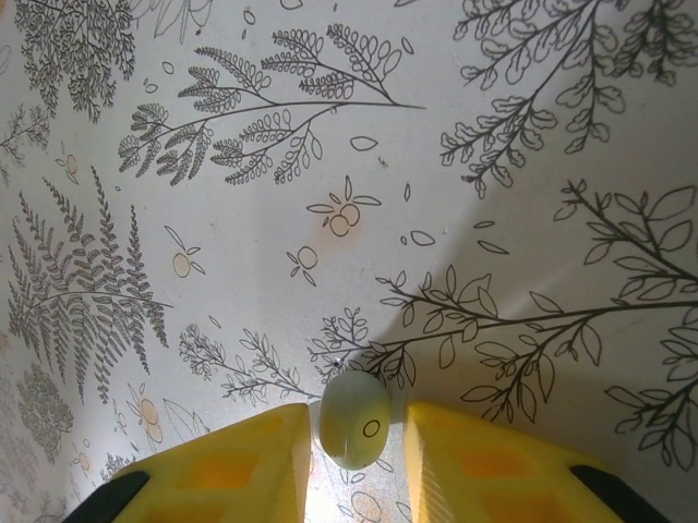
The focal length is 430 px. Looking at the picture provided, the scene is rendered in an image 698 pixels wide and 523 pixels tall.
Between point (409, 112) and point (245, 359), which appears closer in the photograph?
point (409, 112)

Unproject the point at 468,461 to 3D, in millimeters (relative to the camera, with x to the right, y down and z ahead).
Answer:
(20, 34, 71)

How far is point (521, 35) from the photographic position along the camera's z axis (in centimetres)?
7.0

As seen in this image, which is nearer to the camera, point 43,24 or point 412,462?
point 412,462

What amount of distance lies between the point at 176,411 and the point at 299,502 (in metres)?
0.087

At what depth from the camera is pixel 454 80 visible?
77 millimetres

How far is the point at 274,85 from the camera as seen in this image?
3.97 inches

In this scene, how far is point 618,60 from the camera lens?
0.207ft

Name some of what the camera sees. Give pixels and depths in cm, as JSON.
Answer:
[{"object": "desk", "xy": [327, 163], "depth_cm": 9.6}]

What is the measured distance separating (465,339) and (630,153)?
43 millimetres

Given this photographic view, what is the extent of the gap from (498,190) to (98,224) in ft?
0.487

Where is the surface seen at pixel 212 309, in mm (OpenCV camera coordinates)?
(-42, 15, 129)

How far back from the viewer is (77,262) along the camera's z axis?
0.175 m

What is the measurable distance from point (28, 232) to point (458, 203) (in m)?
0.210

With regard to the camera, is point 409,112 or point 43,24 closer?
point 409,112

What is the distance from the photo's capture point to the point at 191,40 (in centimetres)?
11.4

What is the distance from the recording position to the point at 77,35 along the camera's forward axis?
146 millimetres

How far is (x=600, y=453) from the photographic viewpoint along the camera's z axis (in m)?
0.074
